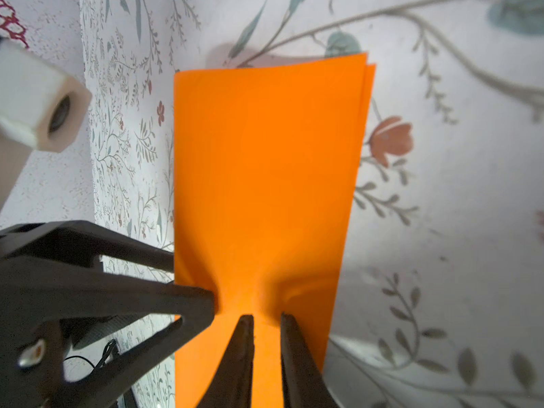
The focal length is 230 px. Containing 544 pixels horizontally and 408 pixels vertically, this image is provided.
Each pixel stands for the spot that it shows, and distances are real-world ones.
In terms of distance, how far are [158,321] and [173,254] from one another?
14.3cm

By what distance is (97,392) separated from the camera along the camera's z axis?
0.285 ft

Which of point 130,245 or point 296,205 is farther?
point 130,245

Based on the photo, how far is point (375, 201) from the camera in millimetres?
68

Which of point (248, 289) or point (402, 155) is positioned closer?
point (402, 155)

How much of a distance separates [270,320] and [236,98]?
91mm

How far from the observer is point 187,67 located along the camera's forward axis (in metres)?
0.140

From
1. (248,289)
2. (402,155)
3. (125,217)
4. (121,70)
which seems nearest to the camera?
(402,155)

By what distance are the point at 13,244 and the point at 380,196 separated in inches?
5.71

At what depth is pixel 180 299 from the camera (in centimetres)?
10.2

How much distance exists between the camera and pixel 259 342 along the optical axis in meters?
0.106

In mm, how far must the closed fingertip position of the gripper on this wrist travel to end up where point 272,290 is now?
14

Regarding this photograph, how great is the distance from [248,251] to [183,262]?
0.165 ft

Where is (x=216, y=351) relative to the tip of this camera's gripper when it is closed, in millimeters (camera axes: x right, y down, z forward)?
(-29, 29, 33)

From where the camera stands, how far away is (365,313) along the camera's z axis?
7.4cm

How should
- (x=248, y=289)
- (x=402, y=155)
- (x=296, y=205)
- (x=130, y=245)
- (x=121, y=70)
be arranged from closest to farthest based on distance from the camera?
(x=402, y=155), (x=296, y=205), (x=248, y=289), (x=130, y=245), (x=121, y=70)

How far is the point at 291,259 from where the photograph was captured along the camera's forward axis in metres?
0.090

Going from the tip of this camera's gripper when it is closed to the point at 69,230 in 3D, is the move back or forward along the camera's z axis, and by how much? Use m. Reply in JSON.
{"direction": "forward", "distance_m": 0.025}

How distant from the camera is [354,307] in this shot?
7.7 cm

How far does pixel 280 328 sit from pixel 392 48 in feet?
0.308

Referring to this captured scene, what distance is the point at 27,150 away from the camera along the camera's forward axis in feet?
0.324

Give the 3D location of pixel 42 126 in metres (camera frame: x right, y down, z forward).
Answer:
(-0.090, -0.028, 0.087)

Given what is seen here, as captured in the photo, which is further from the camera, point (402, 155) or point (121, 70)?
point (121, 70)

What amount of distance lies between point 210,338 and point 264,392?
39mm

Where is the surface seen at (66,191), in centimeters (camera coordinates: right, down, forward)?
(-45.9, -2.5, 49.9)

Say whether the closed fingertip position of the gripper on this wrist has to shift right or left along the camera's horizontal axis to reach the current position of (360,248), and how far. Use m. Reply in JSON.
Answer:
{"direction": "right", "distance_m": 0.031}

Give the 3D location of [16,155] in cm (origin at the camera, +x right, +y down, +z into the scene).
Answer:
(-10.7, -1.9, 9.3)
